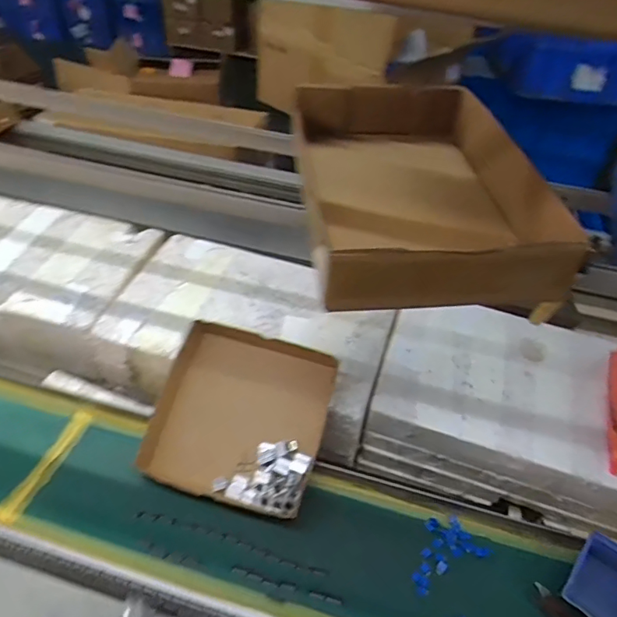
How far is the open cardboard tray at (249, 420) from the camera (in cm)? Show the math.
Edges: (273, 338), (218, 502)
Real size ~ 24.5 cm
Size in pixels = sqrt((273 - 218)**2 + (502 - 338)**2) = 173 px
Focal length ~ 510 px
Depth = focal length * real size / size in pixels = 510 * 24.5 / 173 = 72.2 cm
